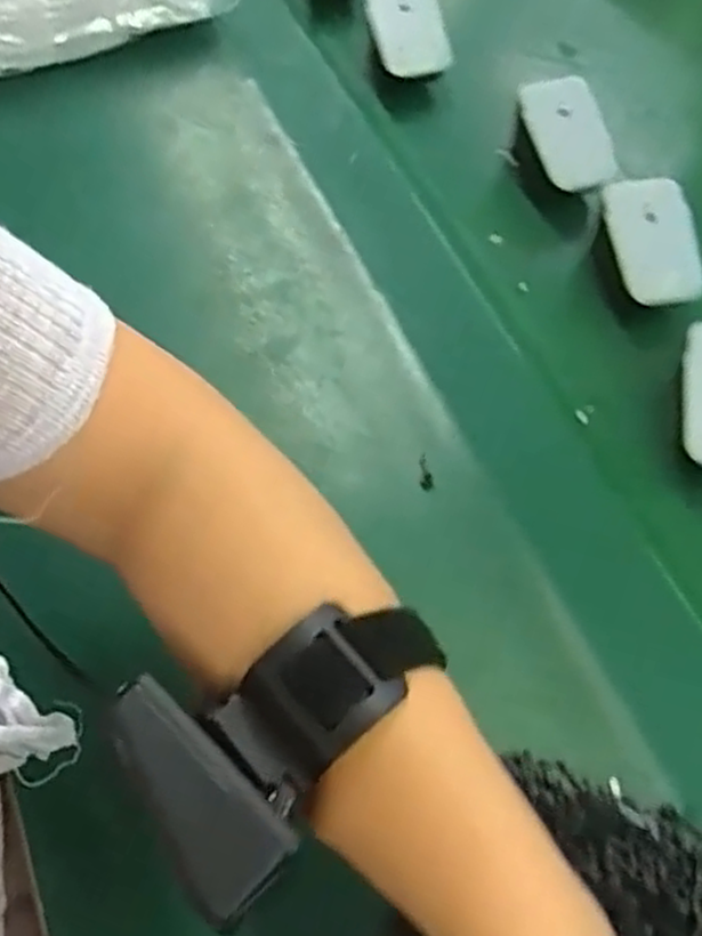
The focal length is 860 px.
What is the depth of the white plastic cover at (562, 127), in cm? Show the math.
Edge pixels: (546, 79), (592, 189)
Actual size ≈ 7.3 cm
Size in pixels = √((592 - 546)² + (189 - 79)²) = 119 px
Depth = focal length · actual size / size in pixels = 860 · 7.3 / 119 = 52.8 cm
